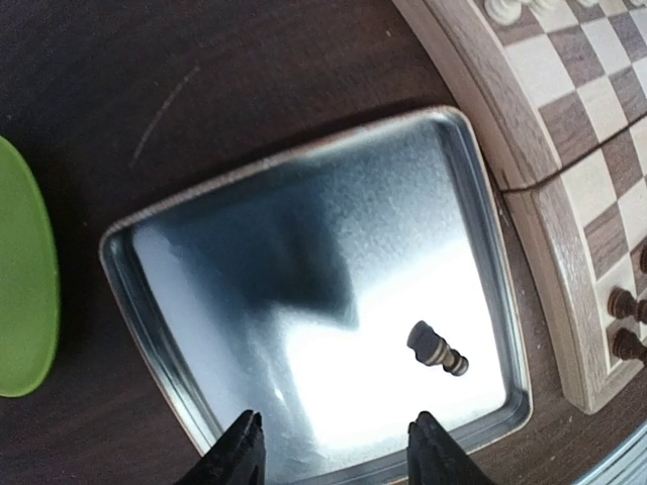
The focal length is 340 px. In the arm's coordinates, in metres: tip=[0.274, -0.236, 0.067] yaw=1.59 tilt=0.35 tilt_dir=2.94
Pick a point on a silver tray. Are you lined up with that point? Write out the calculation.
Silver tray: at (304, 303)
Spot straight below the gripper: (326, 358)
Gap right in the image ≈ -0.009 m
Gap up in the image ≈ 0.027 m
Image right, in the arm's axes = (cos(yaw), sin(yaw)) = (cos(1.59), sin(1.59)) = (-0.019, 1.000)
Image up, in the arm's axes = (-sin(yaw), cos(yaw)) = (-1.000, -0.019)
Move = gap right · image right + gap up · image up = -0.009 · (-0.019, 1.000) + 0.027 · (-1.000, -0.019) = (-0.027, -0.010) m
New position = tip + move = (0.274, -0.236) + (-0.027, -0.010) = (0.247, -0.246) m
Length of the move = √((-0.027)² + (-0.010)²) = 0.029 m
Lined up (within 0.02 m)? 0.029 ≥ 0.02, so no
